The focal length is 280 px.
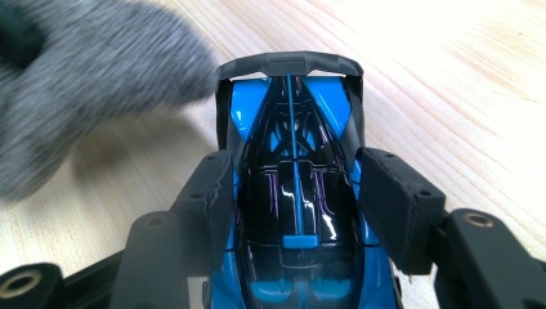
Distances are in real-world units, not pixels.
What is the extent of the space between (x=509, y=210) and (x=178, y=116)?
0.171m

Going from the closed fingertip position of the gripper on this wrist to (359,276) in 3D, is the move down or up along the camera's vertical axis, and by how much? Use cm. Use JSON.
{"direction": "down", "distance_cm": 2.8}

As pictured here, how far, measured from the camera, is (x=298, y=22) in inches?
7.68

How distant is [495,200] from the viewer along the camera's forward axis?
0.421 feet

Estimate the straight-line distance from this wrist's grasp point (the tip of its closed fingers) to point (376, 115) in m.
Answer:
0.070

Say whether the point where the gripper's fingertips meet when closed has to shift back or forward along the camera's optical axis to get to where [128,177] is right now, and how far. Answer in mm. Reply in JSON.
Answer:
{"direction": "forward", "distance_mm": 29}

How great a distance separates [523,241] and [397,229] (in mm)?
91

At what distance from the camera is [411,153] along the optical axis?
14.2 cm

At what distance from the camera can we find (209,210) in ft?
0.222

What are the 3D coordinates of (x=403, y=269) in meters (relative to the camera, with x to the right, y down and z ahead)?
(0.033, 0.029, 0.070)

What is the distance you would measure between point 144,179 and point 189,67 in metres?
0.062

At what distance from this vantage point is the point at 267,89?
11.1 centimetres

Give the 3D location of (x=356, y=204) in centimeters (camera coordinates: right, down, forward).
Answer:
(2.7, 1.6, 9.1)

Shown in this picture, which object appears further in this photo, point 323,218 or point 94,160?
point 94,160

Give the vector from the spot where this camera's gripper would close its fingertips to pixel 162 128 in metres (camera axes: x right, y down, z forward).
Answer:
(-0.070, -0.021, 0.043)

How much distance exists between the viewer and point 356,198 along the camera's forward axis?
9.1 cm

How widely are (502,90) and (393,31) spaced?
0.243ft

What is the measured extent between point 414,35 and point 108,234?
21.3 cm

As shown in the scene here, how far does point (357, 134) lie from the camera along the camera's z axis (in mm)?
101

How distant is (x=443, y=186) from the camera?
0.133 metres

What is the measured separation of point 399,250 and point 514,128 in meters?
0.128

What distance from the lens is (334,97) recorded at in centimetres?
10.7

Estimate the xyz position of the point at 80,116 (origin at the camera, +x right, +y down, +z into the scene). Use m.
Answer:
(-0.072, -0.014, 0.104)

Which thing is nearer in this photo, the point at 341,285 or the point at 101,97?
the point at 341,285

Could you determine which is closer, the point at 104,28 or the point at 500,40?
the point at 104,28

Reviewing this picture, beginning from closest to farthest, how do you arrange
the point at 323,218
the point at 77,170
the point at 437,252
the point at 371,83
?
1. the point at 437,252
2. the point at 323,218
3. the point at 77,170
4. the point at 371,83

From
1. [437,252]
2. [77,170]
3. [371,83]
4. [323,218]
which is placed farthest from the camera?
[371,83]
